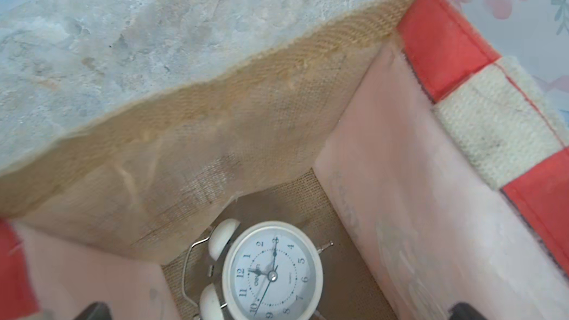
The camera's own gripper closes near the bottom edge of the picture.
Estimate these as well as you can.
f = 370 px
What's the straight-line gap from fingertip to the alarm clock seen at (273, 277)? -> 7.5 inches
